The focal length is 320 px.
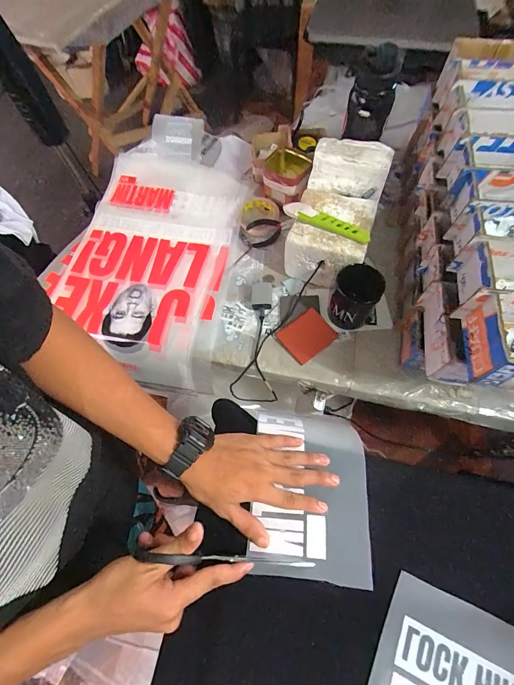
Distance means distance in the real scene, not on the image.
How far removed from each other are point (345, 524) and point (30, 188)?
4.393 feet

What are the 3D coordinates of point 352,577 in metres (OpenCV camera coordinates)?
(0.100, 0.246, 0.337)

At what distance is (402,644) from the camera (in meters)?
0.32

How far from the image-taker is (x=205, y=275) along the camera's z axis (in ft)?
2.19

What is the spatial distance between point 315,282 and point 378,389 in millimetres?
243

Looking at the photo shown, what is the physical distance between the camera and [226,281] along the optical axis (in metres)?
0.67

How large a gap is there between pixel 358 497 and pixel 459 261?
1.110 ft

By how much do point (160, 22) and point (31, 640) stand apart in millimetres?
2739

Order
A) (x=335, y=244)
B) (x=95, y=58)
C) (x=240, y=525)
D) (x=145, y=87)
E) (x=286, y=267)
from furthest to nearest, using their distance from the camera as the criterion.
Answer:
(x=145, y=87) → (x=95, y=58) → (x=286, y=267) → (x=335, y=244) → (x=240, y=525)

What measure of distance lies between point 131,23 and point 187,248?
231.8 cm

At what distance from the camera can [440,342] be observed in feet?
1.50

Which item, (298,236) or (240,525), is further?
(298,236)

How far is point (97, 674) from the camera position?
0.98 meters

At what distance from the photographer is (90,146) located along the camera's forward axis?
172.1cm

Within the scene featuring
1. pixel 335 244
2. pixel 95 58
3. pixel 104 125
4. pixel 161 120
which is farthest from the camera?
pixel 104 125

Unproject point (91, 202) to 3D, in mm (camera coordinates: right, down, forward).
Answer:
(-574, -487, 1119)

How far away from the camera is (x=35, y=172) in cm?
100.6

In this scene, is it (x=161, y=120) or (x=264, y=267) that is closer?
(x=264, y=267)

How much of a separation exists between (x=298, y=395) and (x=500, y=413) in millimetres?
390

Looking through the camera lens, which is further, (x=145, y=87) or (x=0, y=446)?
(x=145, y=87)

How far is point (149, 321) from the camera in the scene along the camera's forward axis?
24.73 inches

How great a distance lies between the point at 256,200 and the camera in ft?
2.43

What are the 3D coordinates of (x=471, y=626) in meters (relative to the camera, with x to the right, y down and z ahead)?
(0.216, 0.286, 0.324)
